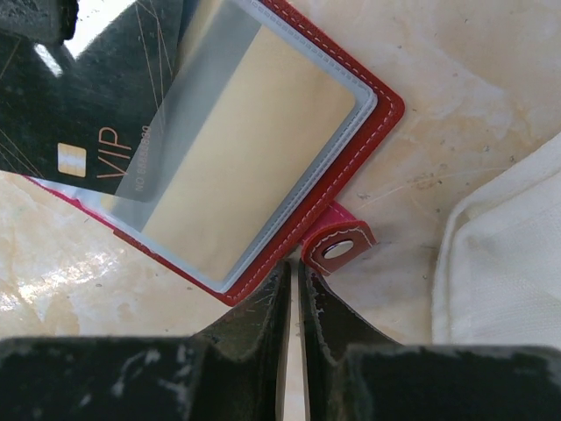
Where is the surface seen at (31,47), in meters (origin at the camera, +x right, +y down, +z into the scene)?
(-0.069, -0.045, 0.109)

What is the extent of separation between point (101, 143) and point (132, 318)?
0.08 meters

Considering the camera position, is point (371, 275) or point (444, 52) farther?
point (371, 275)

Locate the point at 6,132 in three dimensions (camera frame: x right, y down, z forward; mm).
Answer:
(-85, -24, 123)

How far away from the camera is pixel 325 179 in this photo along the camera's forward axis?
13.0 cm

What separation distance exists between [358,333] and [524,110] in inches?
3.72

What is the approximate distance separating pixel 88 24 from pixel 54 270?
0.346ft

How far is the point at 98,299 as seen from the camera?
0.17 meters

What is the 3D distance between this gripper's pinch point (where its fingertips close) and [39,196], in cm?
10.3

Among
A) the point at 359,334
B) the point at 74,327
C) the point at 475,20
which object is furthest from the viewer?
the point at 74,327

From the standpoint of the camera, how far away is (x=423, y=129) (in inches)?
4.85

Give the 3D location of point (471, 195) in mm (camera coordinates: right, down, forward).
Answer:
(63, -5, 121)

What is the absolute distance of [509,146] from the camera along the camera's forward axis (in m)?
0.12

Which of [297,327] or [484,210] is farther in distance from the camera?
[484,210]

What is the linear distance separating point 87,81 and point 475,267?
14.0cm

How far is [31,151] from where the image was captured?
0.414 ft

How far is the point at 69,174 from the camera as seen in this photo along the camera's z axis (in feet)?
0.43

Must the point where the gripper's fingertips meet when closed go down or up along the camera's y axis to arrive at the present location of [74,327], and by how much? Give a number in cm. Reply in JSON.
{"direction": "down", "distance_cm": 3.2}

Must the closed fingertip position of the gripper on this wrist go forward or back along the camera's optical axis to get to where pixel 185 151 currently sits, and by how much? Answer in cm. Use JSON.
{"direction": "back", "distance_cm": 2.1}

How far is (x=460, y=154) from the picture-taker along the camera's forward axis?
0.410ft

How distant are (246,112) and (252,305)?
6.0 cm

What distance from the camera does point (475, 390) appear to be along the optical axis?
0.03m

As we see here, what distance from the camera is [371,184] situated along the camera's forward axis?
0.436 ft

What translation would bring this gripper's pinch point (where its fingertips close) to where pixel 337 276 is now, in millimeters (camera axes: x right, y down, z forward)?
(17, 5, 1)

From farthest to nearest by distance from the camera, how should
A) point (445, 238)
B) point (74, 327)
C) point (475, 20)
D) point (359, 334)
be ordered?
point (74, 327) > point (445, 238) > point (475, 20) > point (359, 334)

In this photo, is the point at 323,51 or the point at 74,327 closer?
the point at 323,51

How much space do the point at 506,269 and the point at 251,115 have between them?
0.333 feet
